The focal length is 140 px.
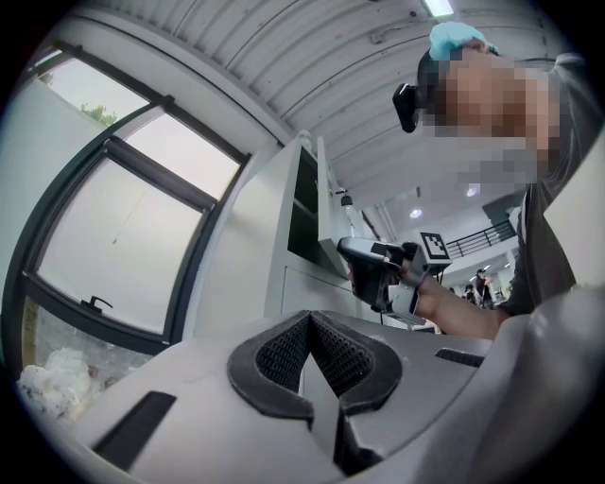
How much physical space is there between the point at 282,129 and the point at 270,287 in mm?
1406

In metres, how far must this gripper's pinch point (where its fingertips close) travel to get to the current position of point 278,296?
0.10

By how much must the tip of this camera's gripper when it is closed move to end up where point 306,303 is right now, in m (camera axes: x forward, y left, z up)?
(0.126, 0.008, -0.054)

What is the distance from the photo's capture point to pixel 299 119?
1.16m

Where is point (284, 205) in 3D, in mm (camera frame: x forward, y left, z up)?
(272, 44, 71)

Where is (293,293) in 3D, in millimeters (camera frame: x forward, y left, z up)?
(220, 21, -82)

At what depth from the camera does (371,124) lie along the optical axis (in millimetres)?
1129

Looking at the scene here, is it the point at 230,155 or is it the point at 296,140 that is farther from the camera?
the point at 230,155

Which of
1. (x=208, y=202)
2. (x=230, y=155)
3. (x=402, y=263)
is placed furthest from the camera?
(x=230, y=155)

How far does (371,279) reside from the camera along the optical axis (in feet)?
0.79

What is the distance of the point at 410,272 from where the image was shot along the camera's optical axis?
0.18 meters

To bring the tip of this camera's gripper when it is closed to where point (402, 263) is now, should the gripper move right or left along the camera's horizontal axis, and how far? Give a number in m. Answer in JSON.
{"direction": "right", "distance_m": 0.140}

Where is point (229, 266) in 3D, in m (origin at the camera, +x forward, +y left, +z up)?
(0.316, 0.185, -0.058)

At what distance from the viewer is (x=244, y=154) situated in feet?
3.88

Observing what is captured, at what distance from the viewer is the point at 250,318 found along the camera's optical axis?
18.1cm

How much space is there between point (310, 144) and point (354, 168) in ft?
4.16

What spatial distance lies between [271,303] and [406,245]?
219 mm

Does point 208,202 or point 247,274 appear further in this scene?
point 208,202

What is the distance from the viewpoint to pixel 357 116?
1086mm

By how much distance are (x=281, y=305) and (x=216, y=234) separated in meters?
0.69

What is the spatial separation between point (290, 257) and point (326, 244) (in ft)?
0.21

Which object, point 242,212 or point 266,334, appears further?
point 242,212

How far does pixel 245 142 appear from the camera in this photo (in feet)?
3.55

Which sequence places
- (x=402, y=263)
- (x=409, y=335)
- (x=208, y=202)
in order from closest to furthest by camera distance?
(x=409, y=335), (x=402, y=263), (x=208, y=202)

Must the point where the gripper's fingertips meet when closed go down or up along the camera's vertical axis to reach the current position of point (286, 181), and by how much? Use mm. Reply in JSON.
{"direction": "up", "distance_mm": 188}

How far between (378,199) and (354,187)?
374mm

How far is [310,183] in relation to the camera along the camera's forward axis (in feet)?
1.93
